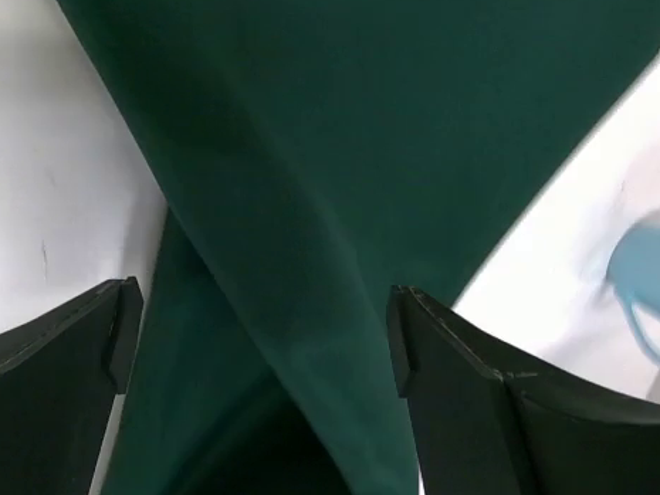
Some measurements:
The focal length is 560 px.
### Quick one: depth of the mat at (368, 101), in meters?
Around 0.244 meters.

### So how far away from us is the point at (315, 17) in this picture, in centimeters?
I'd say 21.3 centimeters.

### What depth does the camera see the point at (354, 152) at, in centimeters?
Close to 24.6 centimeters.

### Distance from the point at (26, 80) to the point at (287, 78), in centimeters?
About 9.3 centimeters.

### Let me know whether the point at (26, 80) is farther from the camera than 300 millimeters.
No.

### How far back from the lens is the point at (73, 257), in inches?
It's 8.1 inches away.

